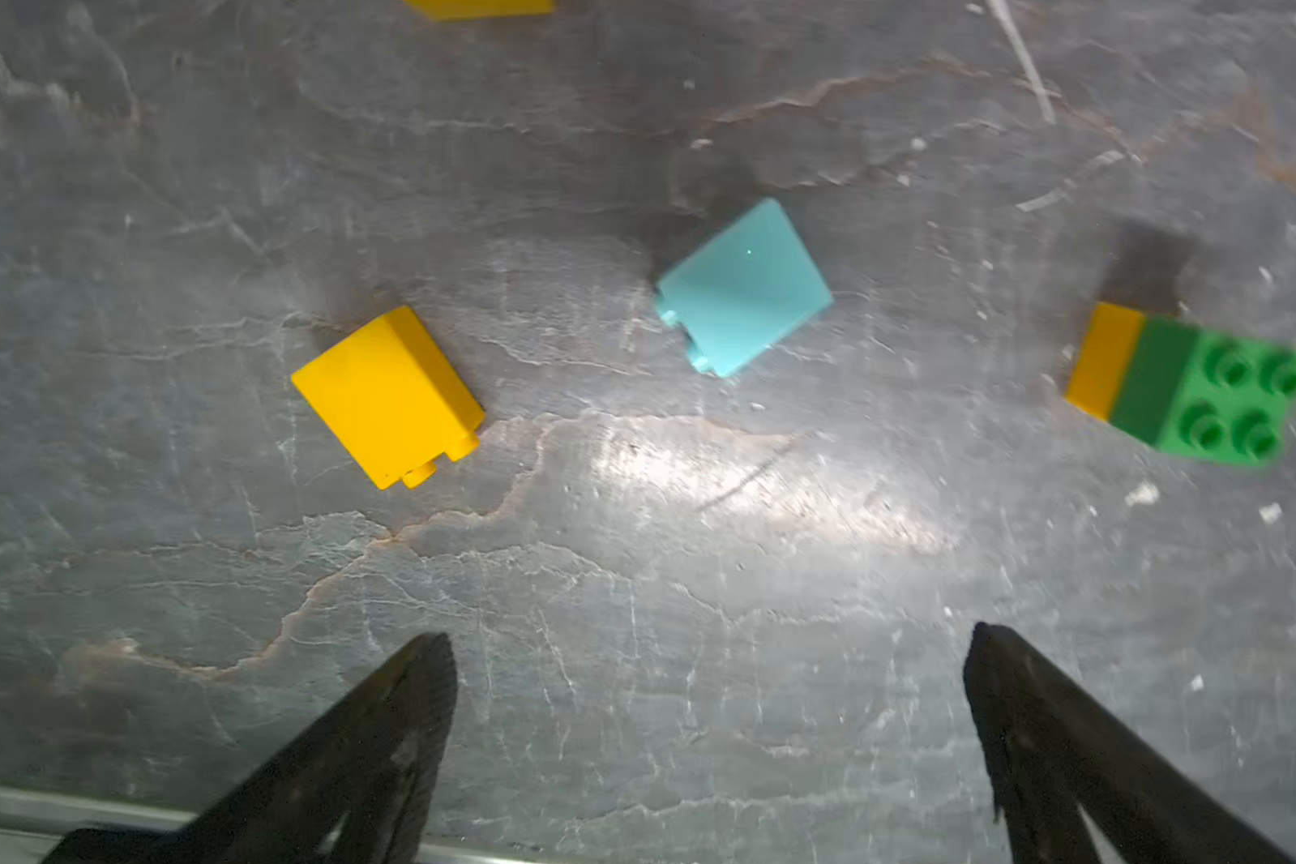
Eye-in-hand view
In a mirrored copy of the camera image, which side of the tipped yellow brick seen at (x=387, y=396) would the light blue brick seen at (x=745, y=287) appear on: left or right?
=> Left.
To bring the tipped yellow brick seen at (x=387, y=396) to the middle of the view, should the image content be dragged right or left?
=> Right.
